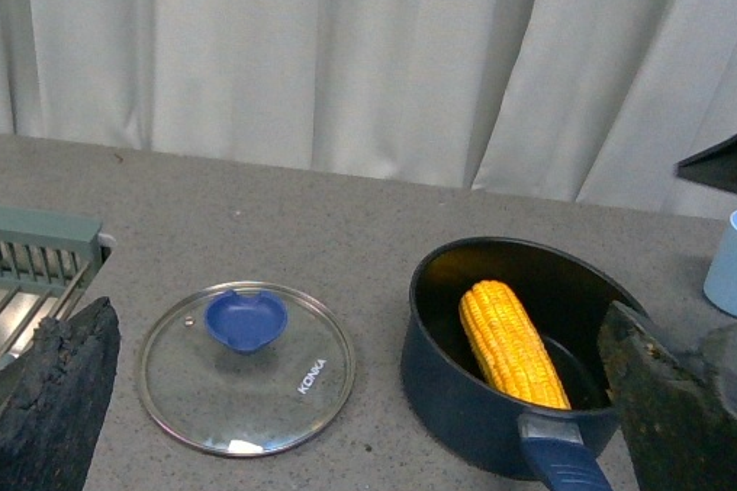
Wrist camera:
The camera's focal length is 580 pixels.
In gripper coordinates, the offset from the fingertips to the corn located at (x=509, y=350) is thirteen centimetres right, twenty-one centimetres down and twenty-two centimetres forward.
